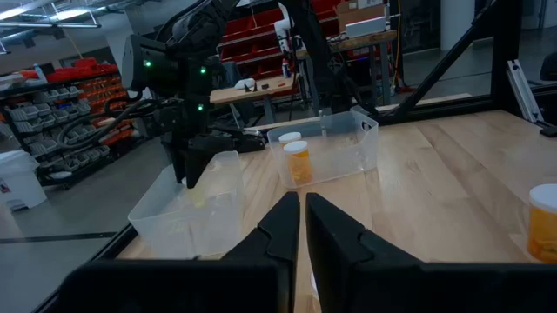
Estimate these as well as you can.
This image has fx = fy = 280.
how long is the bottle at pixel (x=298, y=162)
(in millimetres) A rough figure will do. Digits only.
81
the bottle at pixel (x=298, y=162) how wide
(in millimetres) A rough figure will do. Digits only.
41
I'd like to know which is nearer the camera: the bottle at pixel (x=298, y=162) or the white cap at pixel (x=544, y=191).
white cap
